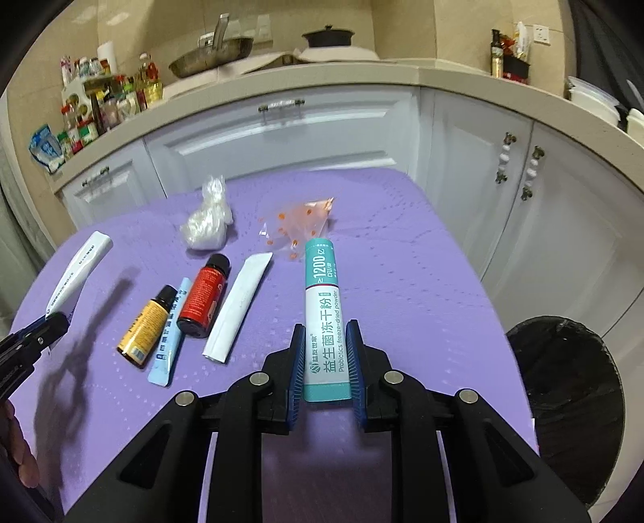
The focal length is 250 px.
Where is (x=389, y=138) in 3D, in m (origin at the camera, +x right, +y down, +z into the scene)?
(0.197, -0.409, 0.668)

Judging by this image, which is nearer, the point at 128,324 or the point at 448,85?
the point at 128,324

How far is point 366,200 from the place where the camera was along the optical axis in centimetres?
26.1

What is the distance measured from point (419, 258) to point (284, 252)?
0.113m

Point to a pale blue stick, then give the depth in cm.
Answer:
(169, 334), 14.8 cm

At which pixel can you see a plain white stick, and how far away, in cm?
[238,308], 16.0 cm

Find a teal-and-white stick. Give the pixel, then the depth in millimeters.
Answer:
(324,318), 121 millimeters

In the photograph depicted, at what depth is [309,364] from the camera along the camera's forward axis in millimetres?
110

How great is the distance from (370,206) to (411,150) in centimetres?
61.2

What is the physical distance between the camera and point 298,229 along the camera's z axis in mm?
202

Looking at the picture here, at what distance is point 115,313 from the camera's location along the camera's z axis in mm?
178

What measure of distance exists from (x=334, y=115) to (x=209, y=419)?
70.9 cm

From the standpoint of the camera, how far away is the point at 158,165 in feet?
1.760

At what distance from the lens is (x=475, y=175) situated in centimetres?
49.7

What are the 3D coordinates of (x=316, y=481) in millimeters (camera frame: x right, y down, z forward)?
(-4, 104, 89)

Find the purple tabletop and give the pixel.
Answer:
(403,282)

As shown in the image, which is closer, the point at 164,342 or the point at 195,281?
the point at 164,342

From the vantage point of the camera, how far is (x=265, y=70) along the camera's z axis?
1.500 feet

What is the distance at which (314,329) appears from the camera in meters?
0.119

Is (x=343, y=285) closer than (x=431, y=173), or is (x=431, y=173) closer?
(x=343, y=285)

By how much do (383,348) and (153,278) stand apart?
0.738ft
